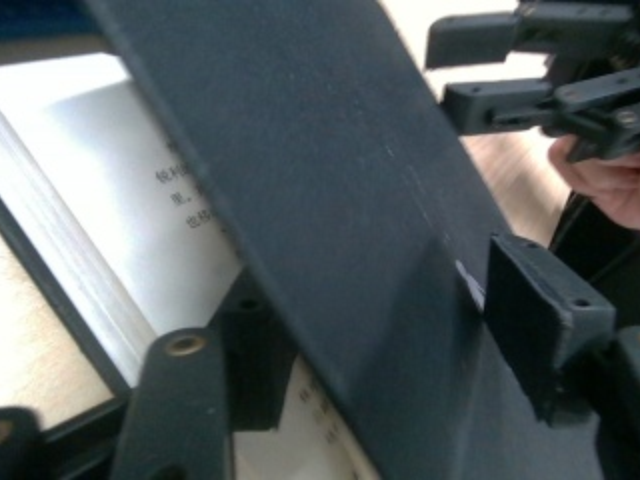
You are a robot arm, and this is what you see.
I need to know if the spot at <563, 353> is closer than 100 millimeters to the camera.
Yep

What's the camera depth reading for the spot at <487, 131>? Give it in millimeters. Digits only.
170

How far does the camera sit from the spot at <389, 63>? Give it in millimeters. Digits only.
159

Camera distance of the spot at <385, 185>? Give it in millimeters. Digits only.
102

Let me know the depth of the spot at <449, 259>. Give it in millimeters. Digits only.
115

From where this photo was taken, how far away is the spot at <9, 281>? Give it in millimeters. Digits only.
102

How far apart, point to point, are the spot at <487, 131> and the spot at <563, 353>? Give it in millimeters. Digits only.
123

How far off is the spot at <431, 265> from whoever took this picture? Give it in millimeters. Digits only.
101

